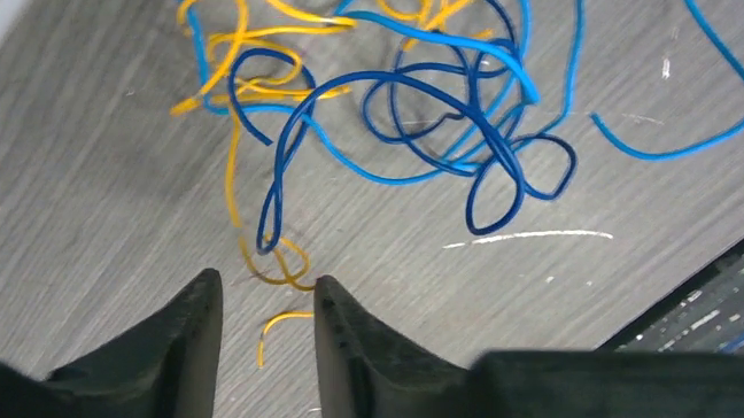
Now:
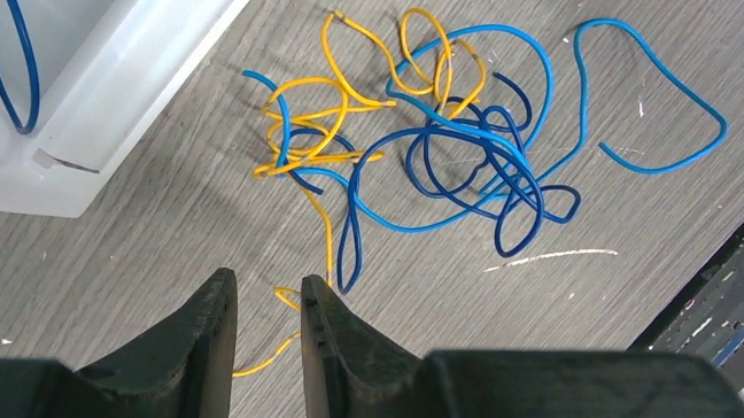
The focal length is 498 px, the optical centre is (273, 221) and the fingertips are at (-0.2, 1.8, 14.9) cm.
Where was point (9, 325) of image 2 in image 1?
out of view
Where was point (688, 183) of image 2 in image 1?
[714, 161]
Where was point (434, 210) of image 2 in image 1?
[396, 165]
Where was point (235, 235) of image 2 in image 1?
[142, 191]
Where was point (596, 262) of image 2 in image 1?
[585, 244]
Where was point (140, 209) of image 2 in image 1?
[25, 159]
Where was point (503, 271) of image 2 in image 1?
[468, 248]
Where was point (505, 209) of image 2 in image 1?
[479, 179]
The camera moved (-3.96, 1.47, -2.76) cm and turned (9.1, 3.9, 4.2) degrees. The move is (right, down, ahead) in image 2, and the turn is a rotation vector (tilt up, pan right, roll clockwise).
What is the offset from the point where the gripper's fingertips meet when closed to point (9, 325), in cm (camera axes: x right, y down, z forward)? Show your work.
Match in image 1: out of view, so can't triangulate
Depth ~ 17.5 cm
Right of the camera = (x - centre x) * depth / focal length = (9 - 273) * 17.5 / 498 = -9.3 cm
Down from the camera = (y - centre y) * depth / focal length = (325 - 221) * 17.5 / 498 = 3.7 cm
Offset = (right, down, depth) - fingertips = (-9.3, 3.7, 17.5) - (-0.2, 1.8, 14.9) = (-9.1, 1.9, 2.6) cm
Between the fingers? no
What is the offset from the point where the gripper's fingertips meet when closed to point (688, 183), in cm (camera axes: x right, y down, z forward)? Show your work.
Match in image 1: (714, 161)
Lens distortion: small
With the camera's turn undone = (714, 161) rotated by (-9.1, -3.9, -4.2) degrees = (650, 213)
Parallax in x = 650 - 688 = -38 px
Pixels from centre = 650 - 273 = 377 px
Depth = (focal length * move right - pixels from centre * move ahead) / parallax = (498 * (-3.96) - 377 * (-2.76)) / (-38) = (-1972.08 - (-1040.52)) / (-38) = -931.56 / (-38) = 24.5 cm
Right of the camera ~ 20.7 cm
Down from the camera ~ -1.9 cm
Offset = (right, down, depth) - fingertips = (20.7, -1.9, 24.5) - (-0.2, 1.8, 14.9) = (20.9, -3.7, 9.6) cm
Between the fingers? no
